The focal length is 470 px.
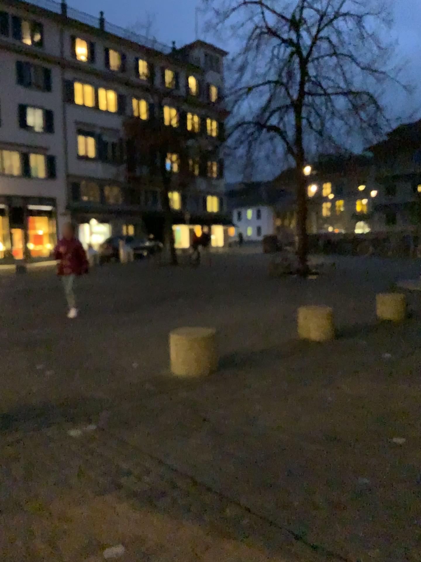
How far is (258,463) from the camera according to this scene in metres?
2.88

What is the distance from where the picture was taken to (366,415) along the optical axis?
3672mm

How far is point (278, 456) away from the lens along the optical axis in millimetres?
2971

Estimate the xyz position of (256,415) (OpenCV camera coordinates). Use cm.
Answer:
(37, 110, 369)

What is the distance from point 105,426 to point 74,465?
0.61 m

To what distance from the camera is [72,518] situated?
229cm

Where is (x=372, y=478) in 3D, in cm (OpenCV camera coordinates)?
(94, 117, 270)

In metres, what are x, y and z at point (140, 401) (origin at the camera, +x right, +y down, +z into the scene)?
(-0.59, 1.07, 3.98)

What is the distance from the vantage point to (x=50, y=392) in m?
4.16

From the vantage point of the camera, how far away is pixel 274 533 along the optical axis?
219cm

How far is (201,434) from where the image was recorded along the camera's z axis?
130 inches

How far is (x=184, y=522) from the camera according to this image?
2.25 m

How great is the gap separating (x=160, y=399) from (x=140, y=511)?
5.57ft

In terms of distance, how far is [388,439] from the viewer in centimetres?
323

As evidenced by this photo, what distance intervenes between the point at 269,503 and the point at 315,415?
4.41 feet
